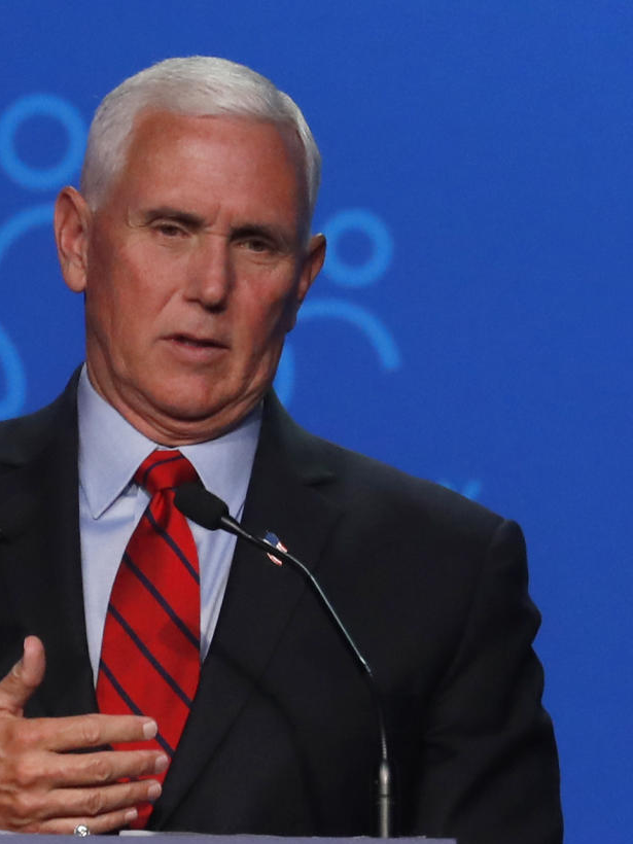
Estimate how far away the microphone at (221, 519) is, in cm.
718.0
